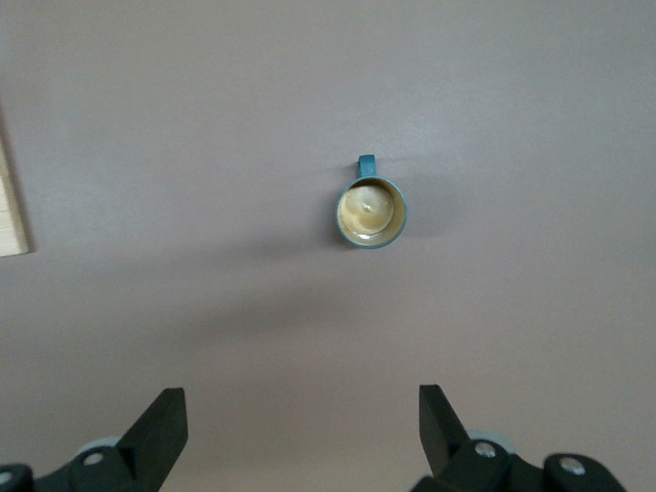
Find the depth of the spot at (367, 428). (in centimeters) -> About 59.4 cm
Please identify which of the spot at (176, 396) and the spot at (425, 235) is nearest the camera. -> The spot at (176, 396)
dist the spot at (176, 396) to the spot at (367, 428) (centimeters)? -> About 51.4 cm
Along the viewing direction, how far away is the spot at (641, 170) (centimeters)? -> About 51.4 cm
depth from camera for the spot at (287, 422)
(in centimeters) -> About 59.9 cm
What depth would a depth sensor at the camera report for the spot at (395, 17) (centimeters)? -> About 50.0 cm
Is the spot at (4, 229) more than 42 cm from where the picture was taken? -> Yes
